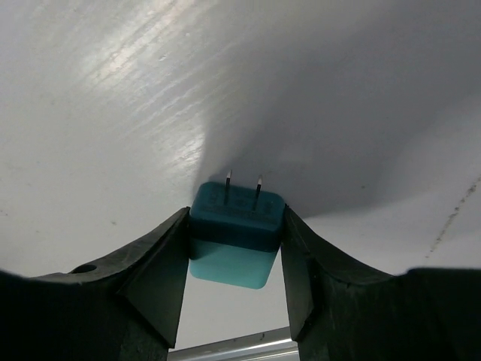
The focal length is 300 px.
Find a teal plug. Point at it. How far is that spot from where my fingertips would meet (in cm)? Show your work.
Where the fingertips would meet: pixel (235, 215), depth ≈ 14.9 cm
Teal plug: pixel (234, 221), depth ≈ 12.8 cm
Ahead = object depth − fingertip depth = 12.8 − 14.9 = -2.1 cm
Right of the fingertips ≈ 0.0 cm
Down from the fingertips ≈ 0.0 cm
Total distance = √(ahead² + right² + down²) = √((-2.1)² + 0.0² + 0.0²) = 2.1 cm
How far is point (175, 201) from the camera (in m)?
0.15
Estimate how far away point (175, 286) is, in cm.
11.2
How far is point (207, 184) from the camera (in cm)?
14.2
